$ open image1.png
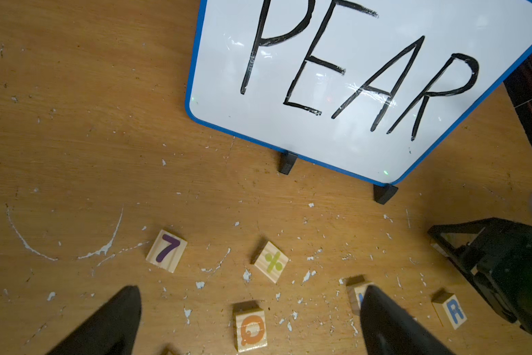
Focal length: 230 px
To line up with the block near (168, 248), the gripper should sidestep left.
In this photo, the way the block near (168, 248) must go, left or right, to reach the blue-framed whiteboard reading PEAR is right.
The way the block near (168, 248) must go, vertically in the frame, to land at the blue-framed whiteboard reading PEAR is up.
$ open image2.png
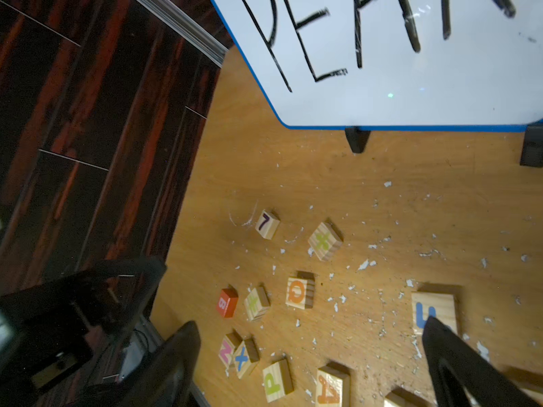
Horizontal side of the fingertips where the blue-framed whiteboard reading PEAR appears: right
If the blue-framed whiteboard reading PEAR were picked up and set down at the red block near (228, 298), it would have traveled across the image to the left.
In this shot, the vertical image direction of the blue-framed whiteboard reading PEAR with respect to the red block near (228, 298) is up.
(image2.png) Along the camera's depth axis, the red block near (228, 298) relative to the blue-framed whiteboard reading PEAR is farther.
